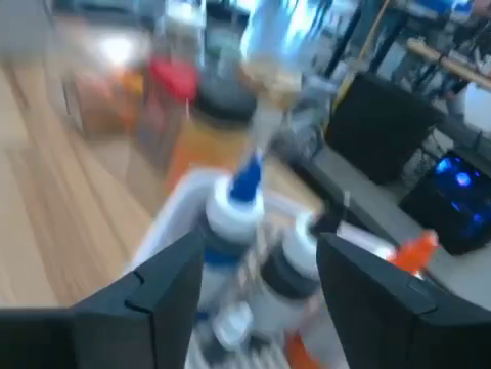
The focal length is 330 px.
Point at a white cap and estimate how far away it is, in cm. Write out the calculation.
Pixel: (232, 321)
Edge pixels: (216, 335), (253, 317)
Apparent size = √((253 − 216)² + (335 − 317)²) = 41 px
Real size ≈ 2.4 cm
Depth = focal length × real size ÷ apparent size = 330 × 2.4 ÷ 41 = 19.3 cm
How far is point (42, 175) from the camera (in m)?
0.26
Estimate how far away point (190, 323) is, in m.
0.09
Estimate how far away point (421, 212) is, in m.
2.10
